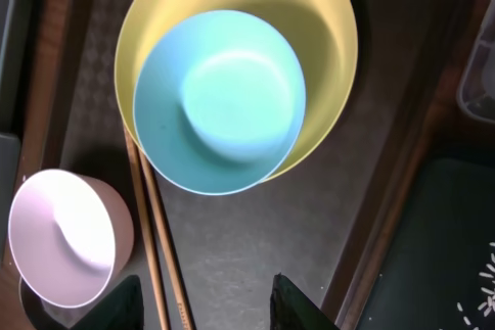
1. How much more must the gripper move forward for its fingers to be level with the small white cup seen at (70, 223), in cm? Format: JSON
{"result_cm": 21.2}
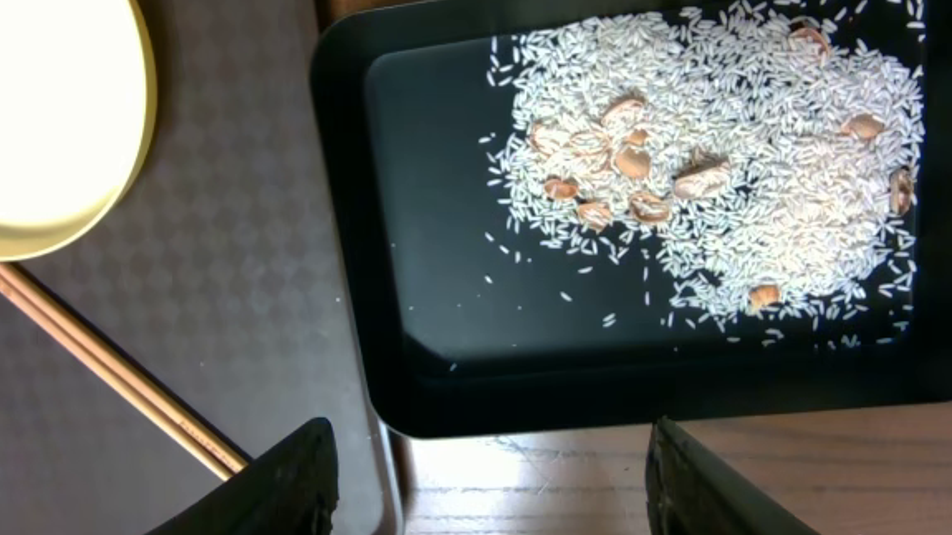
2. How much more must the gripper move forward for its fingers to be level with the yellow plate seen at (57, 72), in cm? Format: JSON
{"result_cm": 20.5}
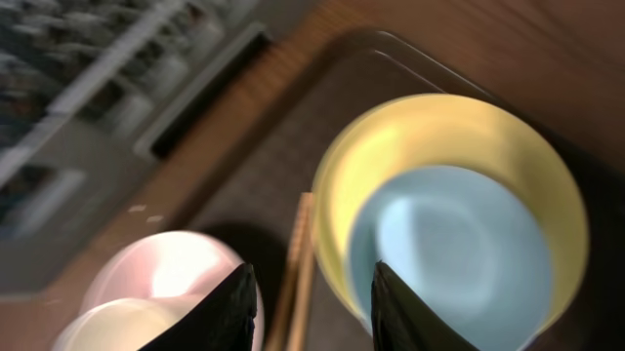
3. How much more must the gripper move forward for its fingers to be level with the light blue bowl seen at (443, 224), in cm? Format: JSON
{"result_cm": 12.9}
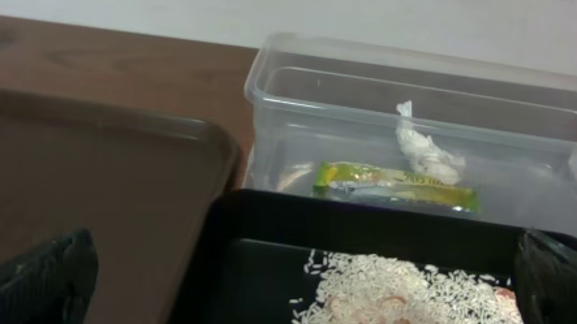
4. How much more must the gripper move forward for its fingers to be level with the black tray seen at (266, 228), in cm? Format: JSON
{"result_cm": 17.2}
